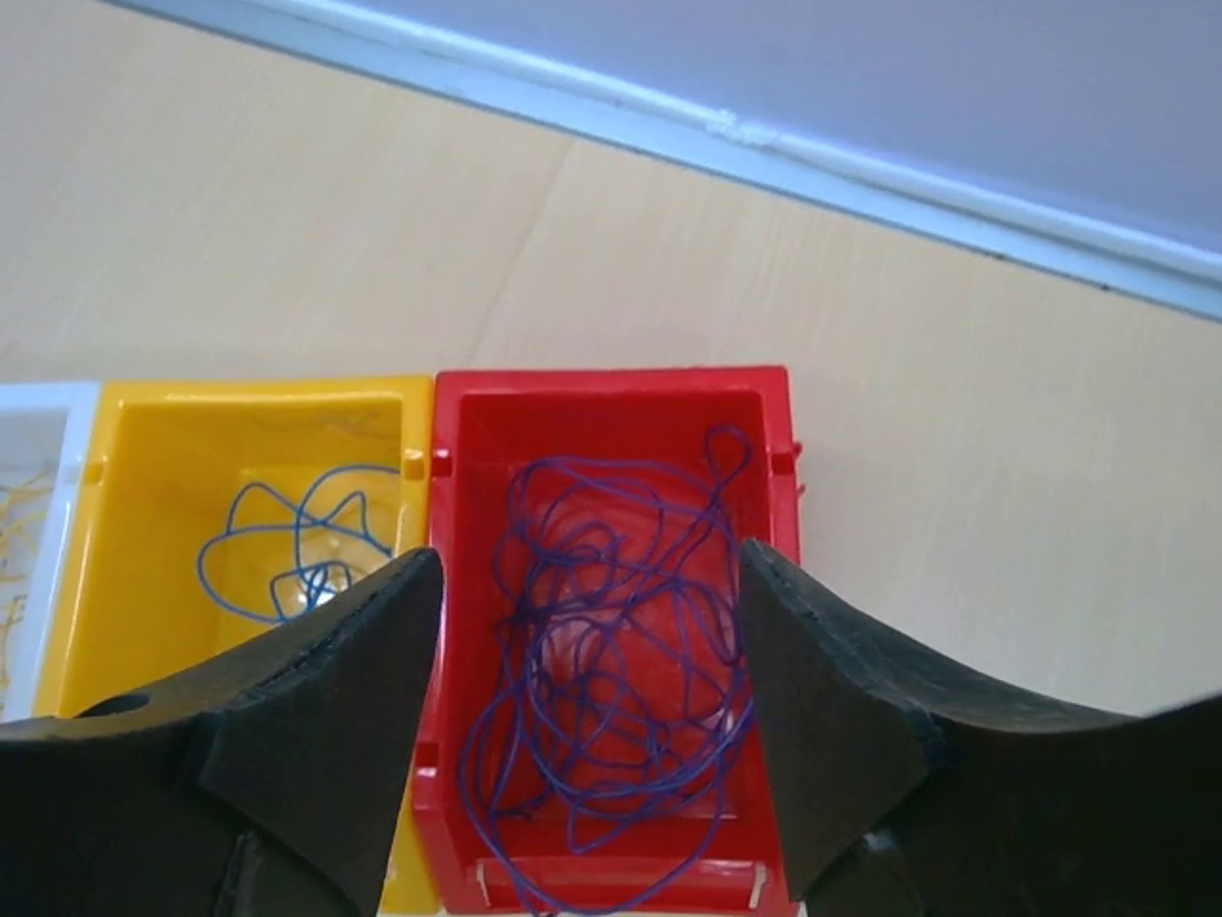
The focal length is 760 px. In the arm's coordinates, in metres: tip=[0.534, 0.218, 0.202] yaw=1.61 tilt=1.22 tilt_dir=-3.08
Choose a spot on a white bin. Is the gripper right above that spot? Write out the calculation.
White bin: at (44, 419)
Going straight down, the gripper lands at: (627, 650)
Error right in the picture ≈ -0.206 m
Error up in the picture ≈ 0.077 m
Picture right, in the arm's axes = (cos(yaw), sin(yaw)) = (cos(1.61), sin(1.61)) = (-0.039, 0.999)
Picture up, in the arm's axes = (-sin(yaw), cos(yaw)) = (-0.999, -0.039)
Move = error right · picture right + error up · picture up = -0.206 · (-0.039, 0.999) + 0.077 · (-0.999, -0.039) = (-0.069, -0.209) m
Target = tip + move = (0.534, 0.218) + (-0.069, -0.209) = (0.465, 0.009) m
Length of the move = √((-0.069)² + (-0.209)²) = 0.220 m
Lined up (within 0.02 m)? 0.220 ≥ 0.02, so no
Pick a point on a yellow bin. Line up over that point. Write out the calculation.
Yellow bin: at (176, 449)
Going straight down, the gripper lands at: (627, 650)
Error right in the picture ≈ -0.164 m
Error up in the picture ≈ 0.069 m
Picture right, in the arm's axes = (cos(yaw), sin(yaw)) = (cos(1.61), sin(1.61)) = (-0.039, 0.999)
Picture up, in the arm's axes = (-sin(yaw), cos(yaw)) = (-0.999, -0.039)
Move = error right · picture right + error up · picture up = -0.164 · (-0.039, 0.999) + 0.069 · (-0.999, -0.039) = (-0.063, -0.167) m
Target = tip + move = (0.534, 0.218) + (-0.063, -0.167) = (0.471, 0.051) m
Length of the move = √((-0.063)² + (-0.167)²) = 0.178 m
Lined up to begin with (within 0.02 m)? 0.178 ≥ 0.02, so no
